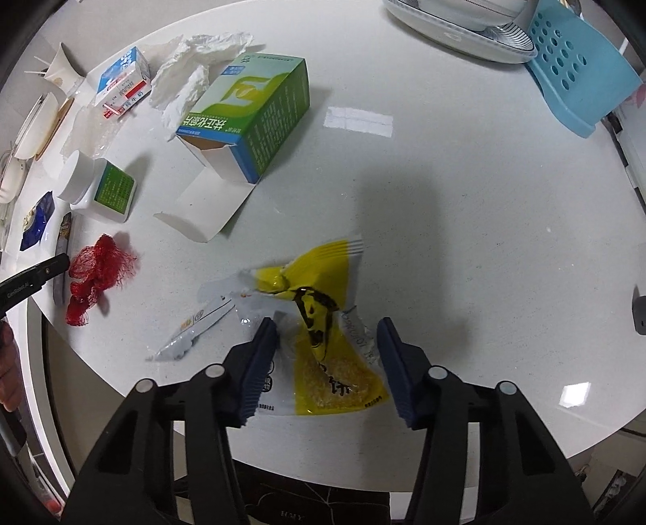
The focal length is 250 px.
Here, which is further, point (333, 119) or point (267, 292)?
point (333, 119)

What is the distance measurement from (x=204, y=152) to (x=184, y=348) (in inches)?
4.59

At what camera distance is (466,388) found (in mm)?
64

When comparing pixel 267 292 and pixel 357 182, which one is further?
pixel 357 182

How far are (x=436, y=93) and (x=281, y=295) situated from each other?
18.8cm

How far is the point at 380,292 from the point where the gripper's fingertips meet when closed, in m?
0.03

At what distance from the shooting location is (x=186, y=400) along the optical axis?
0.06m

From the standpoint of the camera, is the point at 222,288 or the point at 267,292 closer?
the point at 267,292

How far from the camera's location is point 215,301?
0.440 ft

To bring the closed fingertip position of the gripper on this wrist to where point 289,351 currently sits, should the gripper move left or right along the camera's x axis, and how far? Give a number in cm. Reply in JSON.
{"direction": "left", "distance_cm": 2.0}

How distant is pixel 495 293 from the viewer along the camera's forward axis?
0.408 ft

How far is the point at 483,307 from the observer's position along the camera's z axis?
12.4cm

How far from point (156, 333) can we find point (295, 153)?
151mm

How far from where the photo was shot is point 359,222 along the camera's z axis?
136 millimetres

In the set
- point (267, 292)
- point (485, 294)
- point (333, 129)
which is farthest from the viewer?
point (333, 129)

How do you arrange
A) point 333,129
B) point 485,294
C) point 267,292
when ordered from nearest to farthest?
point 267,292
point 485,294
point 333,129

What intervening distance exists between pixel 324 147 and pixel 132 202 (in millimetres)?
159

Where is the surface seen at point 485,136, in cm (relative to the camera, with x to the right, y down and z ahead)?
(11.7, -9.5, 14.1)

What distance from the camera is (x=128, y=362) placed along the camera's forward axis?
0.13m

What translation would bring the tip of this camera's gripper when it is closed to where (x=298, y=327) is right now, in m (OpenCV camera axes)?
(-0.016, -0.006, -0.013)

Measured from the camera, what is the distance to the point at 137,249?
0.14m

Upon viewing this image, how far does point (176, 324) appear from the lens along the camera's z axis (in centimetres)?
13.3

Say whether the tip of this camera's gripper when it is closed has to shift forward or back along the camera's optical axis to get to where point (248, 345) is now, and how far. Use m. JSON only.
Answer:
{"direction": "back", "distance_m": 0.038}

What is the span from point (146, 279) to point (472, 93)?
0.29 m

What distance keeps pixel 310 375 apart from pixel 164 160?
0.19 m

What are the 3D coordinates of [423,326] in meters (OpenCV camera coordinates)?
(0.051, 0.034, 0.125)

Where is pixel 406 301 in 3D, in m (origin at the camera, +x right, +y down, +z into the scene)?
(0.042, 0.020, 0.128)
